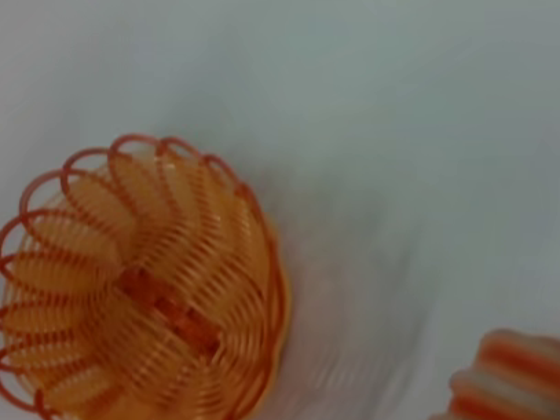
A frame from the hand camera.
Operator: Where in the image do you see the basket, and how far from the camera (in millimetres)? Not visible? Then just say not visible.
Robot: [131, 300], 402 mm
